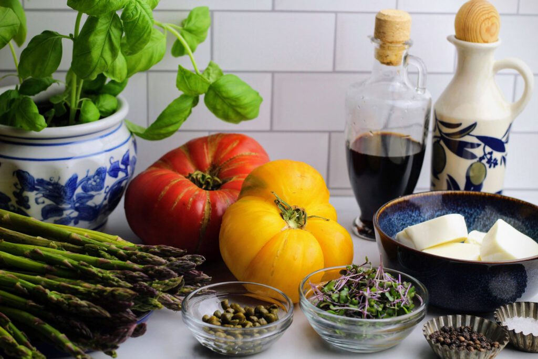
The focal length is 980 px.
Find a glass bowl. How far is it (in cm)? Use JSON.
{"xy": [357, 326], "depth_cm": 66.4}
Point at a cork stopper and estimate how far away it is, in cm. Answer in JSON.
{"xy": [391, 36], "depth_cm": 80.4}
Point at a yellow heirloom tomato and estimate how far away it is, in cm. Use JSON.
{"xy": [282, 227], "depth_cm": 73.7}
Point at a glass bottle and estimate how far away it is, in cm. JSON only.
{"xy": [385, 126], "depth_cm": 83.2}
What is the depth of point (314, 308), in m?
0.676
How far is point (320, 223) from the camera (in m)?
0.751
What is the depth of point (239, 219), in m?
0.736
